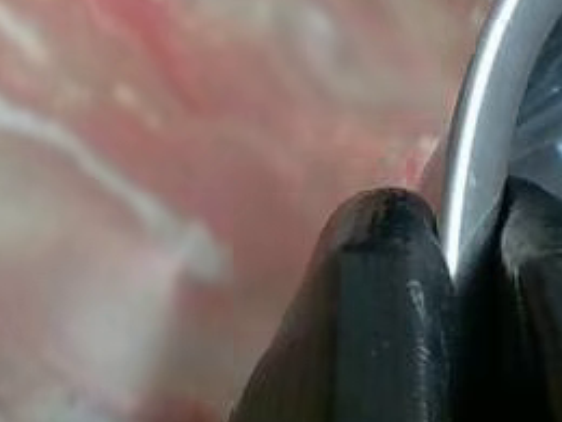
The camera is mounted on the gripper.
> What's the depth to point (182, 360)?
[A] 96 mm
[B] 46 mm
[C] 198 mm
[C] 198 mm
> Give me the range from the camera to point (61, 139).
[A] 46 mm
[B] 215 mm
[C] 465 mm
[D] 100 mm
[B] 215 mm
> What's the distance between point (70, 252) and point (379, 78)?
[A] 298 mm
[B] 173 mm
[B] 173 mm
> What's the camera depth reading for point (70, 252)?
[A] 198 mm
[B] 371 mm
[A] 198 mm
> How far from the camera would you say point (100, 167) is?
[A] 364 mm
[B] 131 mm
[C] 608 mm
[D] 218 mm
[D] 218 mm
> Could you tell me how far apart point (29, 243) and point (61, 139) really are?
[A] 54 mm
[B] 33 mm
[B] 33 mm
> Looking at this photo, what's the depth of point (379, 78)?
[A] 532 mm
[B] 337 mm
[C] 213 mm
[B] 337 mm
> Is it more than 200 mm from the camera to point (487, 219)?
[A] Yes
[B] No
[B] No
